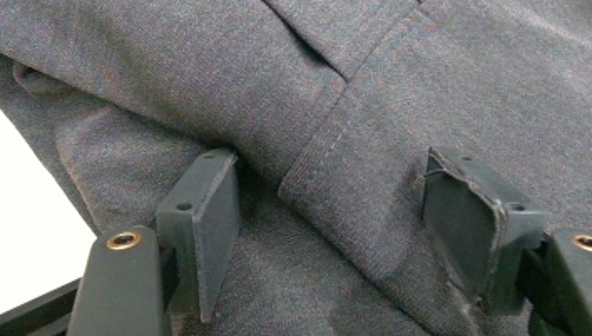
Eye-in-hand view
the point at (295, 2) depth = 121 mm
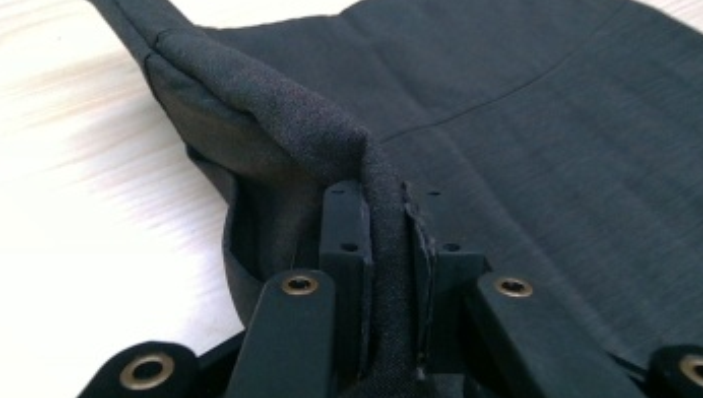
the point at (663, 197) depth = 247 mm
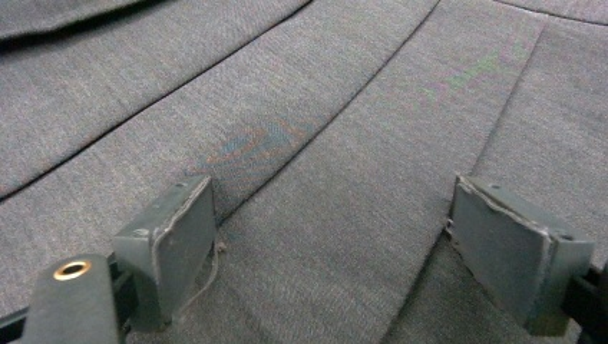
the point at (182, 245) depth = 67 mm
